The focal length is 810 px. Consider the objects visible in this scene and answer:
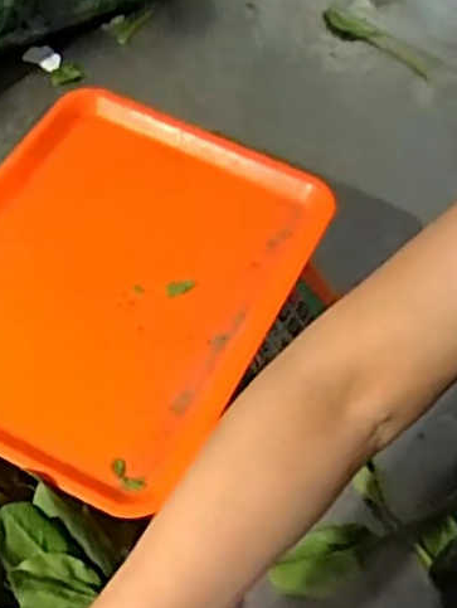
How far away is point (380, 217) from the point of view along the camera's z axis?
76.0 cm

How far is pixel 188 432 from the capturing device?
20.29 inches

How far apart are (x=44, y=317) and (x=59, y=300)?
17 millimetres

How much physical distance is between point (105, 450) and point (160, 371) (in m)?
0.066

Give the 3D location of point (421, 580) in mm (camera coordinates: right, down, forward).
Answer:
(138, 199, 580)

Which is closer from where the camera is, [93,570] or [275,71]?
[93,570]

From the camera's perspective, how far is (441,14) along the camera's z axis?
95.5 cm

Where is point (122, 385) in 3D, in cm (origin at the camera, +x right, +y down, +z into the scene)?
(-7.0, 5.4, 52.9)

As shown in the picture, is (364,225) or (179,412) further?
(364,225)

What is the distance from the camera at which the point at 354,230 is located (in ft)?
2.466

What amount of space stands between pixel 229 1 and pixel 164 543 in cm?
75.1

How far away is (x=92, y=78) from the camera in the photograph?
0.860m

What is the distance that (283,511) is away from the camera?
0.372 m

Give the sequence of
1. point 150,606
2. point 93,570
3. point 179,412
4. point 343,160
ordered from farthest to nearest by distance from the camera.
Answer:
1. point 343,160
2. point 179,412
3. point 93,570
4. point 150,606

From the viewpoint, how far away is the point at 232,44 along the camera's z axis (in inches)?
36.13

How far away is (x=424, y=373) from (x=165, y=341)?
22.5 cm

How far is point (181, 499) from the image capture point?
1.210ft

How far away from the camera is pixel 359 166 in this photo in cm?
86.8

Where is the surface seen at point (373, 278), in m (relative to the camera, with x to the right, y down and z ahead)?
(0.069, -0.012, 0.390)

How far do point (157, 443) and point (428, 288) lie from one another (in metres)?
0.227

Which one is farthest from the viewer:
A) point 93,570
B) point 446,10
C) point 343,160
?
point 446,10

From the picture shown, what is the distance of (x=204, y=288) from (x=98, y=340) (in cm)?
8.4
